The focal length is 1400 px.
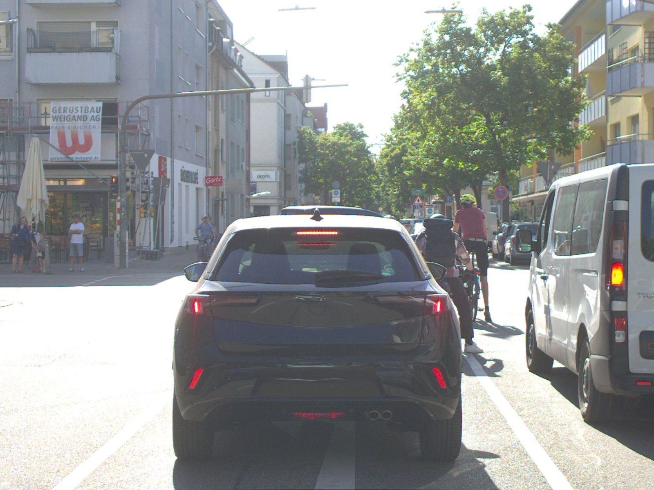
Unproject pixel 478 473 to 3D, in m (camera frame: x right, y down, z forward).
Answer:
(0.92, 1.37, 8.45)

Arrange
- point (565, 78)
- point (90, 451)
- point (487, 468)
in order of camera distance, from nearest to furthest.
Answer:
point (487, 468) < point (90, 451) < point (565, 78)

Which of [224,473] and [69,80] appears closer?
[224,473]

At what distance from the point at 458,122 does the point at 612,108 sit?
7.81 m

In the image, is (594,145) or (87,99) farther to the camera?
(594,145)

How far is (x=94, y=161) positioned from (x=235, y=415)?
4232 cm

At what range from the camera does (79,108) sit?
159 feet

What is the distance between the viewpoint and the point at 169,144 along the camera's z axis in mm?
51916

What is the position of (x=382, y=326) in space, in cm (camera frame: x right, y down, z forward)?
(32, 47, 817)

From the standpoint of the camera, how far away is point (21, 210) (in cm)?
5099

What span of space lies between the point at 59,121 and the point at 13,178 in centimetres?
265

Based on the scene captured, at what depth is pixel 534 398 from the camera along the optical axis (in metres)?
12.1

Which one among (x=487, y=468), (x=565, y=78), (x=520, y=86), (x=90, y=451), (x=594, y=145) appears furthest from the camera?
(x=594, y=145)

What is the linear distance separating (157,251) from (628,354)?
4200cm

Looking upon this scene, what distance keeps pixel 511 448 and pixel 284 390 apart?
212 centimetres

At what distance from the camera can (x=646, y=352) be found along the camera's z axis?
11.8 metres

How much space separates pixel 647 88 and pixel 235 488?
46.0 m

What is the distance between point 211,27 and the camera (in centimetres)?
6593

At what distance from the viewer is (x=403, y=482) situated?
8053 millimetres

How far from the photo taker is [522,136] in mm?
59983

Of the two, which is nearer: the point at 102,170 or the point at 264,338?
the point at 264,338

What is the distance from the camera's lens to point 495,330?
763 inches

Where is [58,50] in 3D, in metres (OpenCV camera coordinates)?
(-9.50, -6.86, 49.55)
